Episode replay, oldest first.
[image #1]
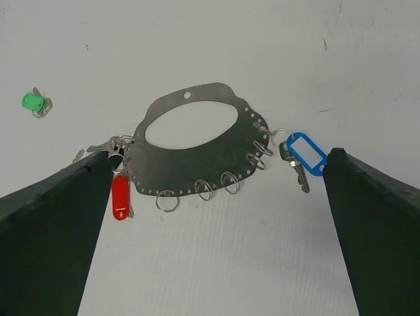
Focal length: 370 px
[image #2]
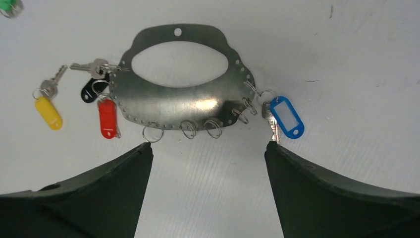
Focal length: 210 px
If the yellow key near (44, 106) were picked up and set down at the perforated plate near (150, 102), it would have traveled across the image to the right.
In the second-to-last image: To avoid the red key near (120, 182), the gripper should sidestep right.
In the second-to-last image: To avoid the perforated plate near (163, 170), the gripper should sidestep right.
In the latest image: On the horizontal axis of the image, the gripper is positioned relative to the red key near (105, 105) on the right.
